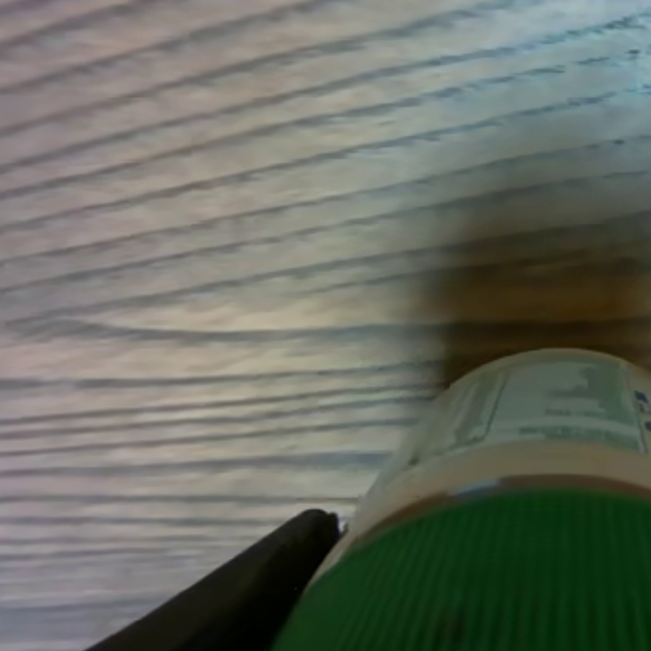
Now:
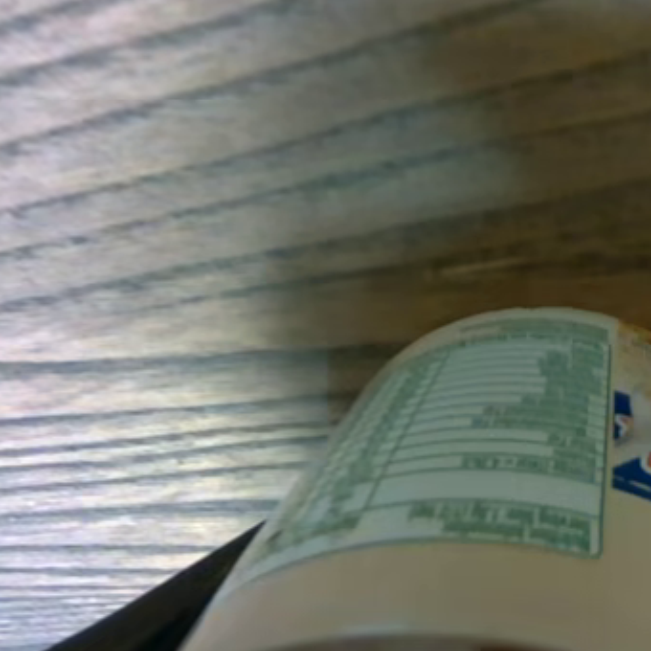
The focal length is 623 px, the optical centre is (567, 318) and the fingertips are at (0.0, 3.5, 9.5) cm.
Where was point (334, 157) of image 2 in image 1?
[461, 189]
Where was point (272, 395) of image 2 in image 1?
[385, 362]
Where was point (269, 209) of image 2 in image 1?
[411, 221]
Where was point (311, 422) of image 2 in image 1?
[411, 384]
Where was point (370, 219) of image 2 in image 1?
[480, 232]
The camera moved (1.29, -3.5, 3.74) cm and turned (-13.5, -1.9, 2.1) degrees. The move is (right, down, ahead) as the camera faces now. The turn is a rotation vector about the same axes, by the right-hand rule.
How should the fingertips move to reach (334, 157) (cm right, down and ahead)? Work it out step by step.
In image 1: (461, 189)
Lens distortion: small
Corrected for the turn = (461, 189) rotated by (13.5, 1.9, -2.1) degrees = (467, 30)
Parallax in x = 467 - 334 = 133 px
Pixels from centre = 467 - 567 = -100 px
Depth = (focal length · move right - pixels from centre · move ahead) / parallax = (623 · 1.29 - (-100) · 3.74) / 133 = (803.67 - (-374)) / 133 = 1177.67 / 133 = 8.9 cm
Right of the camera = (x - centre x) · depth / focal length = (334 - 567) · 8.9 / 623 = -3.3 cm
Down from the camera = (y - centre y) · depth / focal length = (157 - 318) · 8.9 / 623 = -2.3 cm
Offset = (right, down, depth) - fingertips = (-3.3, -2.3, 8.9) - (0.0, 3.5, 9.5) = (-3.3, -5.8, -0.6) cm
Between the fingers? no
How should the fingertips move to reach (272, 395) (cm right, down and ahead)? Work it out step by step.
In image 1: (385, 362)
Lens distortion: small
Corrected for the turn = (385, 362) rotated by (13.5, 1.9, -2.1) degrees = (405, 221)
Parallax in y = 221 - 395 = -174 px
Pixels from centre = 221 - 318 = -97 px
Depth = (focal length · move down - pixels from centre · move ahead) / parallax = (623 · (-3.5) - (-97) · 3.74) / (-174) = (-2180.5 - (-362.78)) / (-174) = -1817.72 / (-174) = 10.4 cm
Right of the camera = (x - centre x) · depth / focal length = (272 - 567) · 10.4 / 623 = -4.9 cm
Down from the camera = (y - centre y) · depth / focal length = (395 - 318) · 10.4 / 623 = 1.3 cm
Offset = (right, down, depth) - fingertips = (-4.9, 1.3, 10.4) - (0.0, 3.5, 9.5) = (-4.9, -2.2, 0.9) cm
Between the fingers? no
